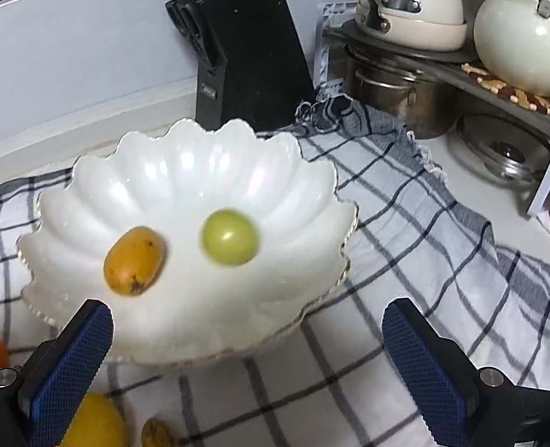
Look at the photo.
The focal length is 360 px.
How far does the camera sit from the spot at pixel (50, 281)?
0.251 m
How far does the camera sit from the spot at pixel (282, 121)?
0.497 m
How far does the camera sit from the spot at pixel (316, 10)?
0.478 m
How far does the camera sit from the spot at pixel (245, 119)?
0.461 m
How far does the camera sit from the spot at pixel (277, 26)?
0.400 m
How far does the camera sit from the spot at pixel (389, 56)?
0.433 m
